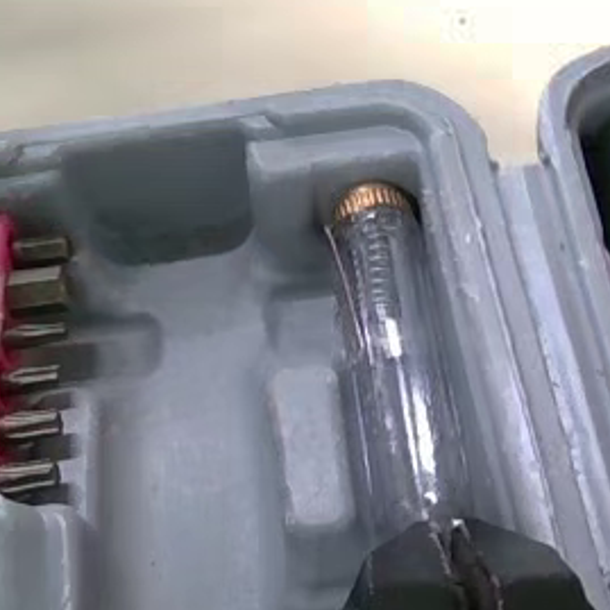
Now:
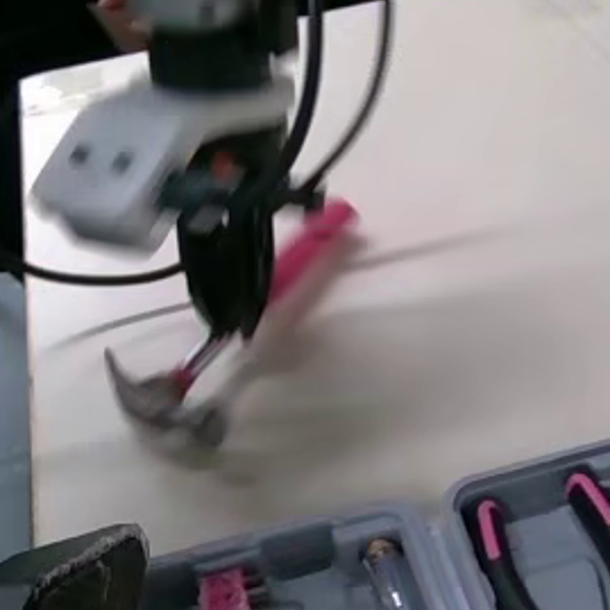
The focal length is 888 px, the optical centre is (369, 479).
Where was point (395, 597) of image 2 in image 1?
[391, 333]
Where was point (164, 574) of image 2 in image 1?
out of view
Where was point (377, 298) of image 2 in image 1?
out of view
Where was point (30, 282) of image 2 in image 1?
out of view
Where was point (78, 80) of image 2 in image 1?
out of view
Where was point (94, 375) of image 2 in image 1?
out of view
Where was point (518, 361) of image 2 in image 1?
out of view
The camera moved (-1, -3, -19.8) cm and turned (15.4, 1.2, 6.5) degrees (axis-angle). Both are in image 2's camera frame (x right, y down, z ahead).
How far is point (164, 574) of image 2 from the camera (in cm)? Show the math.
Same point in image 1: out of view, so can't triangulate
Depth by eye ≈ 33.2 cm
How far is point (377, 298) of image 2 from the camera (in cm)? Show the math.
Same point in image 1: out of view, so can't triangulate
Depth by eye ≈ 44.4 cm
